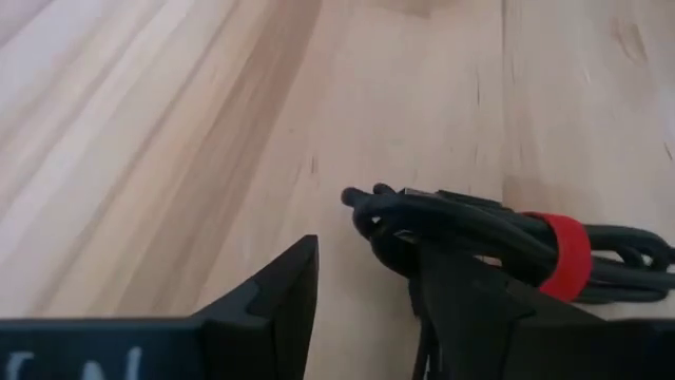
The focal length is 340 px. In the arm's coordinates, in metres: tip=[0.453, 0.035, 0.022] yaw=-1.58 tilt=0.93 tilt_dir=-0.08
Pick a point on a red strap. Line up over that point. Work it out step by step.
Red strap: at (563, 285)
Going straight down, the gripper lands at: (371, 252)
Gap right in the image ≈ 0.054 m
Gap up in the image ≈ -0.013 m
Image right, in the arm's axes = (cos(yaw), sin(yaw)) = (cos(-1.58), sin(-1.58)) = (-0.009, -1.000)
Image up, in the arm's axes = (-sin(yaw), cos(yaw)) = (1.000, -0.009)
Move = gap right · image right + gap up · image up = 0.054 · (-0.009, -1.000) + (-0.013) · (1.000, -0.009) = (-0.013, -0.054) m
Target = tip + move = (0.453, 0.035) + (-0.013, -0.054) = (0.440, -0.019) m
Distance to move = √((-0.013)² + (-0.054)²) = 0.056 m
Already lined up (within 0.02 m)? 0.056 ≥ 0.02, so no
